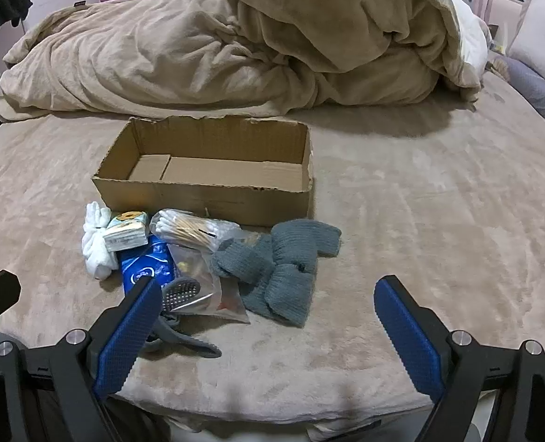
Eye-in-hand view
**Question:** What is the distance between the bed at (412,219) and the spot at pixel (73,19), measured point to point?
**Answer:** About 105.3 cm

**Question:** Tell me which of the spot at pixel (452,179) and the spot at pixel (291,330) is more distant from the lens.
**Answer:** The spot at pixel (452,179)

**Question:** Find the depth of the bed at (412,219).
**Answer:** About 33.9 cm

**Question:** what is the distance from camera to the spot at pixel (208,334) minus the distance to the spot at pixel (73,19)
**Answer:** About -31.7 cm

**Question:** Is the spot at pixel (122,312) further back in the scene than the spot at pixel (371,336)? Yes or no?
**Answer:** No

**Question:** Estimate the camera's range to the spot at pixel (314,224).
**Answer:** About 29.7 cm

